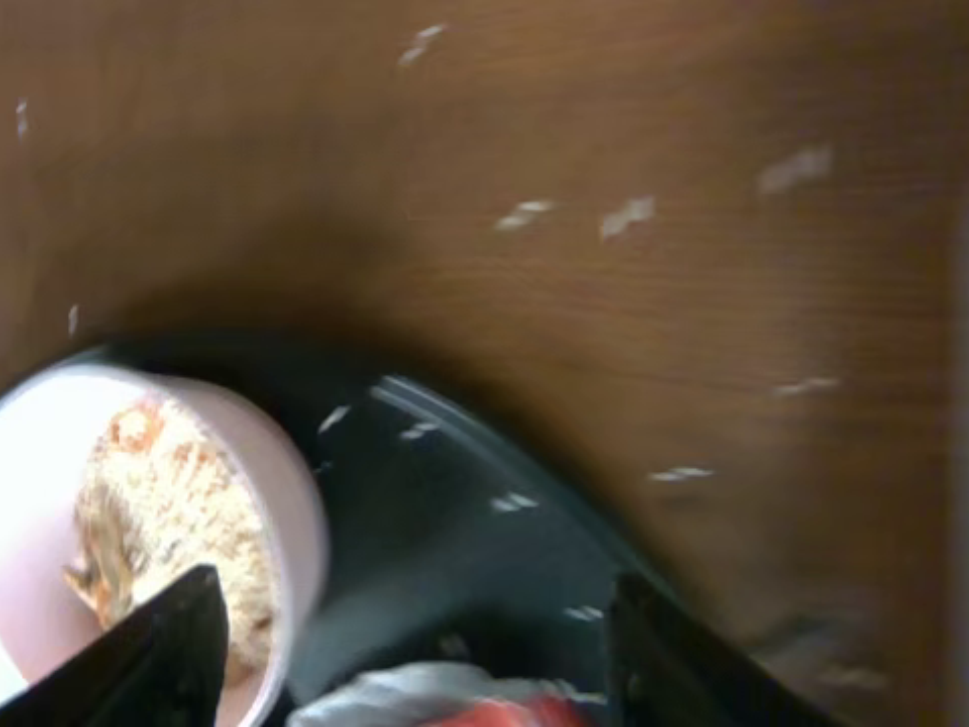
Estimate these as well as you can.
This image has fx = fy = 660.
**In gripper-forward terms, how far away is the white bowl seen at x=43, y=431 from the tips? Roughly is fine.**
Counting only the direction the gripper points, the white bowl seen at x=43, y=431 is ahead of the jaw tips by 111 mm.

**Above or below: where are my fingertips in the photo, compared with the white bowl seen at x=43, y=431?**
The fingertips appear below the white bowl seen at x=43, y=431 in the photo.

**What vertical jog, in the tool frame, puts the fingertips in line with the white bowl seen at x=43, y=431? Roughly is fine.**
The gripper's vertical error to the white bowl seen at x=43, y=431, expressed in its own frame, is 37 mm down.

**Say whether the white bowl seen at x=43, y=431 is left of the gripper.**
yes

